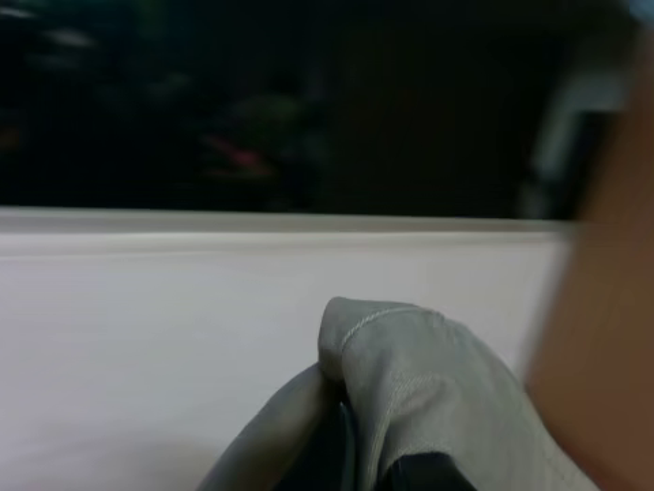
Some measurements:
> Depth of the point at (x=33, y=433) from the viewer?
About 44.9 centimeters.
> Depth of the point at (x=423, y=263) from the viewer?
About 66.7 centimeters.
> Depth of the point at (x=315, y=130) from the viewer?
About 89.2 centimeters.
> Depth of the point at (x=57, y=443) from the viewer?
About 46.6 centimeters.
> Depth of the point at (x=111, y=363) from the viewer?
About 46.5 centimeters.
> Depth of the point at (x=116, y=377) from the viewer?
About 47.3 centimeters.
